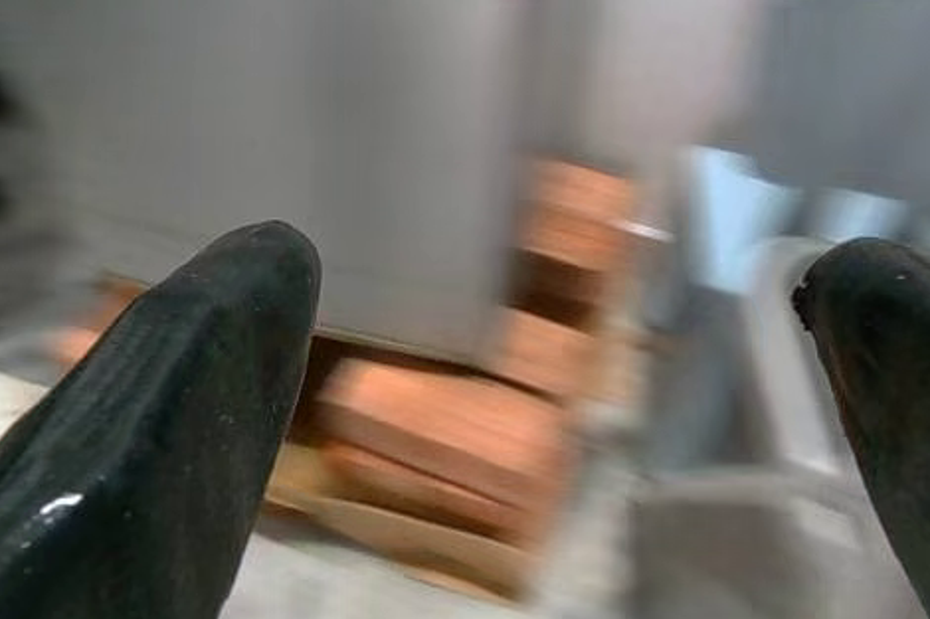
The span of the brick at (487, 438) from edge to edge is 10 centimeters.
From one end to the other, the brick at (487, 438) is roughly 24 centimeters.
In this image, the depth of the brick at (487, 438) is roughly 78 centimeters.
